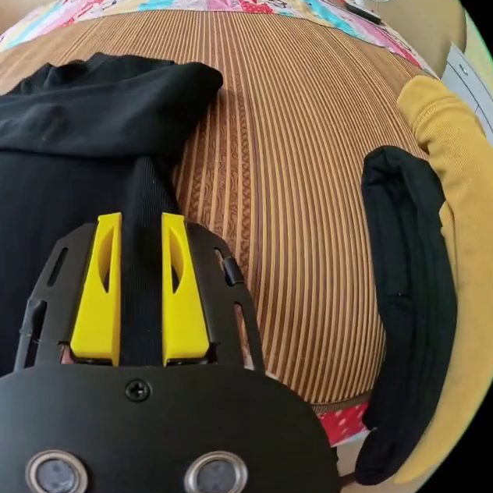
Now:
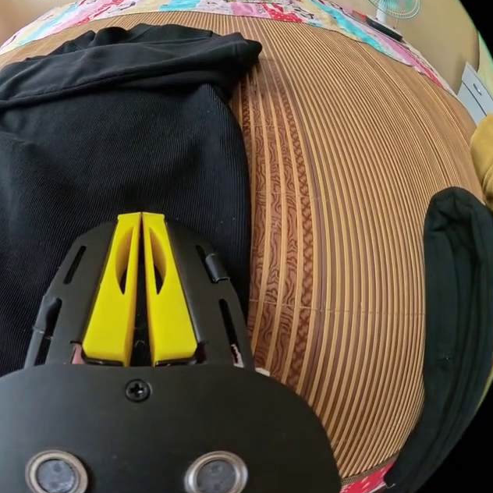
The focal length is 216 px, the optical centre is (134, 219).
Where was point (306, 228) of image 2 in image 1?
[245, 181]
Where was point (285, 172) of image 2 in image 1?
[231, 144]
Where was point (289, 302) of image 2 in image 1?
[231, 232]
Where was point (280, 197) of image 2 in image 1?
[225, 162]
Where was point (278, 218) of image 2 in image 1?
[223, 175]
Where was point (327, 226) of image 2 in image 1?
[263, 180]
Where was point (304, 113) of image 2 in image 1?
[254, 97]
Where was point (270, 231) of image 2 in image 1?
[216, 185]
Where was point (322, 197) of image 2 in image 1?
[260, 160]
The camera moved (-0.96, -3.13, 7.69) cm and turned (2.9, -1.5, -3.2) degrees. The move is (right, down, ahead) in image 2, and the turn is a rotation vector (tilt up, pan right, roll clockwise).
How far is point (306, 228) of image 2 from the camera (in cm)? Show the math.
In image 1: (245, 181)
Lens distortion: too large to triangulate
Depth by eye: about 14.8 cm
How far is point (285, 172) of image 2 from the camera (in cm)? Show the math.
In image 1: (231, 144)
Lens distortion: too large to triangulate
Depth by eye: about 17.5 cm
